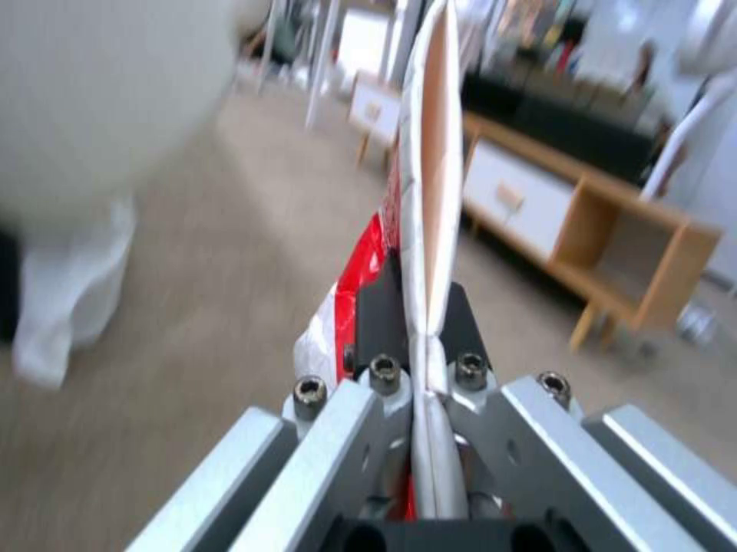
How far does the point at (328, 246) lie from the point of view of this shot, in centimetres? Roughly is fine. ~132 cm
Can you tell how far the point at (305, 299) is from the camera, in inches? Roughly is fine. ~39 in
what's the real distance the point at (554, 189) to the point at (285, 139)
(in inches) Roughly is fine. ~69 in
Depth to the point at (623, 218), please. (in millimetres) ~1303 mm
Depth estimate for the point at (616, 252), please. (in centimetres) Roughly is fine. ~133 cm
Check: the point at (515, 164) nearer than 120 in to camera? Yes
